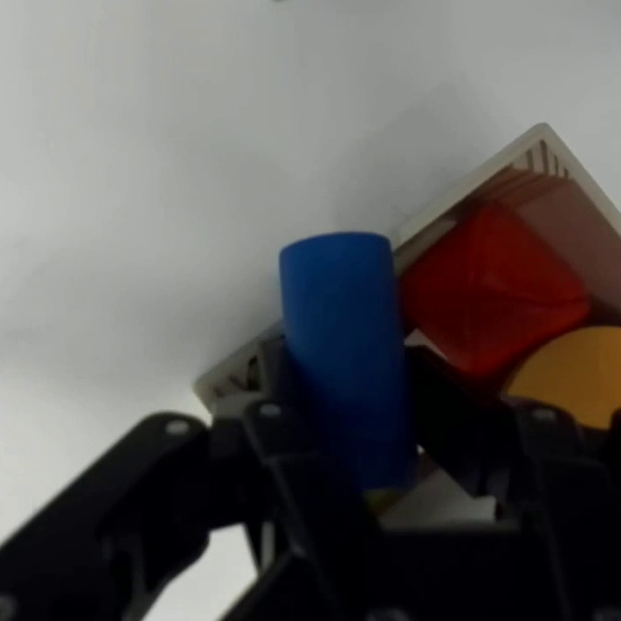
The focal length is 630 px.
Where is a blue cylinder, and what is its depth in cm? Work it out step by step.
Pixel: (341, 320)
Edges: (294, 368), (403, 356)
Span in pixels = √((403 - 294)² + (368 - 356)²) = 110 px
Actual span ≈ 2.7 cm
Distance from the camera = focal length · actual span / span in pixels = 630 · 2.7 / 110 = 15.5 cm
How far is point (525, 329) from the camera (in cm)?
19.4
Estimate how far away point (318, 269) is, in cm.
15.5
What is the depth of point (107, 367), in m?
0.240
